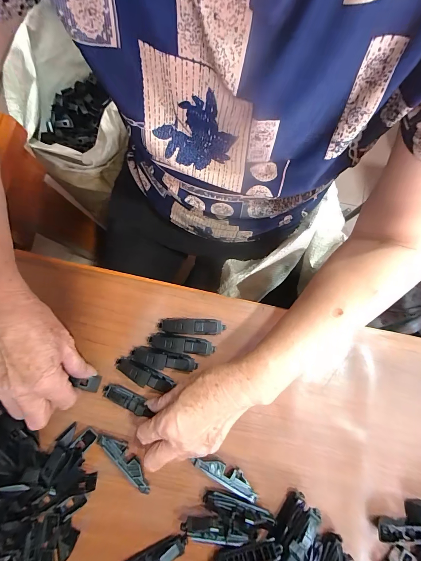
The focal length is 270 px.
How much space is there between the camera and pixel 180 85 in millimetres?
214

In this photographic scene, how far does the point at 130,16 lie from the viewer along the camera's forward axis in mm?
187

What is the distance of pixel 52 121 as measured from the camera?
67.5 centimetres

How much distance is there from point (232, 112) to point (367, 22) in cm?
9.2

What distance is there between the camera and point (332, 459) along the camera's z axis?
318 millimetres

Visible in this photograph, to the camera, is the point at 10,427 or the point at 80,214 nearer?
the point at 10,427

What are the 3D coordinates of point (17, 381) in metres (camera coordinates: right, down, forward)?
(-0.179, 0.094, 0.251)

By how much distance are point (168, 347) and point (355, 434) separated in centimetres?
24.2

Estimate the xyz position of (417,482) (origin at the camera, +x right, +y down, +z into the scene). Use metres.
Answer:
(0.236, 0.230, 0.309)

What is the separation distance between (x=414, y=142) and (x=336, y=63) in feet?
0.26

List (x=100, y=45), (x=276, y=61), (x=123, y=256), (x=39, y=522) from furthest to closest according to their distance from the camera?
(x=123, y=256) > (x=39, y=522) > (x=100, y=45) > (x=276, y=61)

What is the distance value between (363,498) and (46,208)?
0.66 meters

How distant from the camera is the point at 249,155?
0.24 metres

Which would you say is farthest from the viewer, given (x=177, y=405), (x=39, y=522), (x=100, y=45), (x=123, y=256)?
(x=123, y=256)

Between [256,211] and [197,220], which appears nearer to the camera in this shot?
[256,211]

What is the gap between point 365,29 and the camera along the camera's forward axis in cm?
15.0

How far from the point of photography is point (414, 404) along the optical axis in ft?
1.06

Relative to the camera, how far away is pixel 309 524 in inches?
11.15

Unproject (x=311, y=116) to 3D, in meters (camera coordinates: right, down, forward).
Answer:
(0.074, -0.120, 0.198)

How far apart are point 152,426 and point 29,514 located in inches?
7.60

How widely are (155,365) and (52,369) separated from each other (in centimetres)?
10.5

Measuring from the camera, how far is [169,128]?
25.7 centimetres

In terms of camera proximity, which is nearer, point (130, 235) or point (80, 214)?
point (130, 235)
